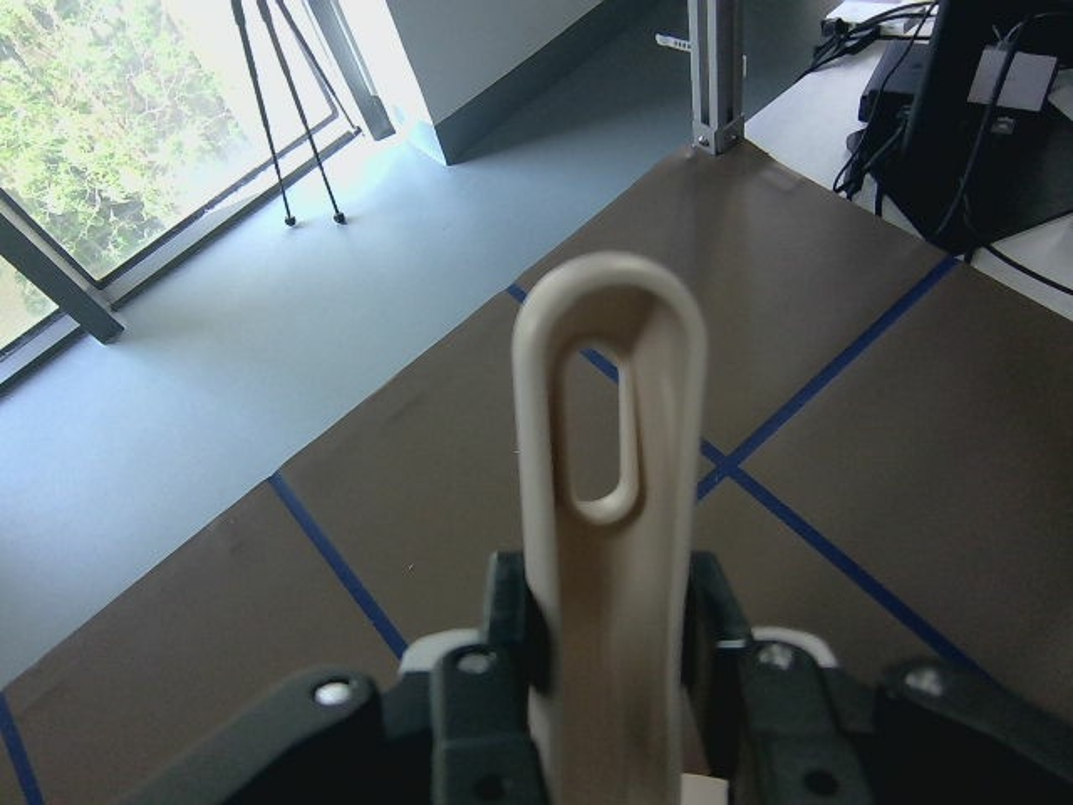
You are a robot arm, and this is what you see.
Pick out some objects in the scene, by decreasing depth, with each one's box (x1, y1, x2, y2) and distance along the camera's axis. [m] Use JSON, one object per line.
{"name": "black electronic device", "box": [853, 0, 1073, 253], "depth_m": 0.640}
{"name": "aluminum profile post", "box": [689, 0, 744, 154], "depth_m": 0.554}

